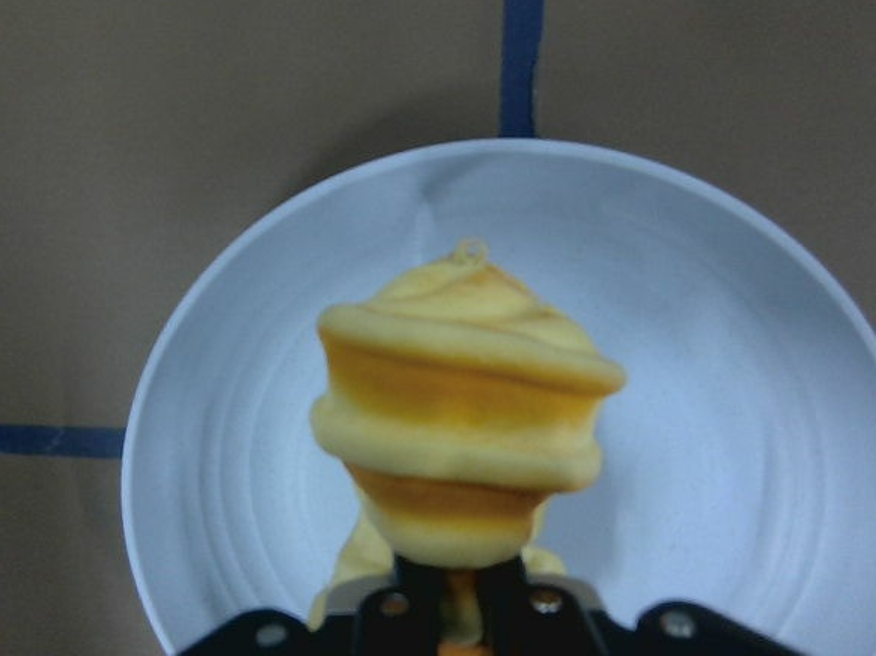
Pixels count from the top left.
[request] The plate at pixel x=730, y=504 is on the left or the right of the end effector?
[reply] Right.
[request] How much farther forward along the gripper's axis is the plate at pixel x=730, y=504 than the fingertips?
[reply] Roughly 3.4 centimetres.
